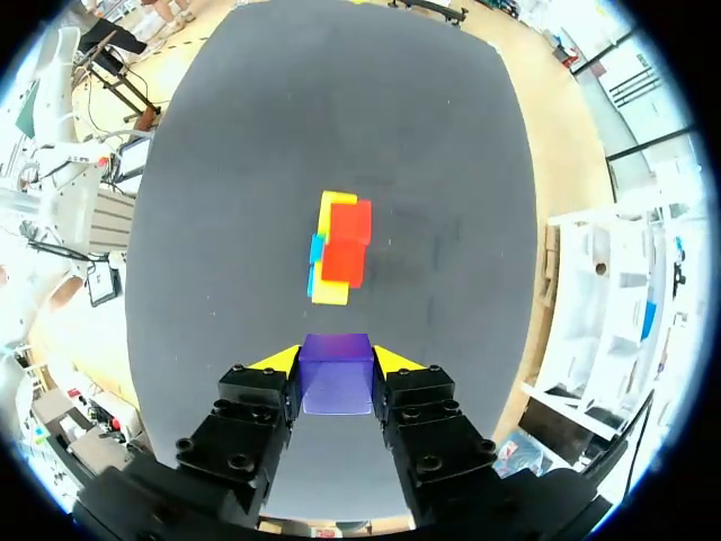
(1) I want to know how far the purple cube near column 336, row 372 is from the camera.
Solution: about 9.1 cm
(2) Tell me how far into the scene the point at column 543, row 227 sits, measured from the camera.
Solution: about 113.3 cm
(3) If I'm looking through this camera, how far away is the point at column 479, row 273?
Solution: about 30.8 cm
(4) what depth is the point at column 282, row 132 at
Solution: about 28.5 cm
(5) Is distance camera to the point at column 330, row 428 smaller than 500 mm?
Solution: yes
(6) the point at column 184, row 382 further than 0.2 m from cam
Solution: yes
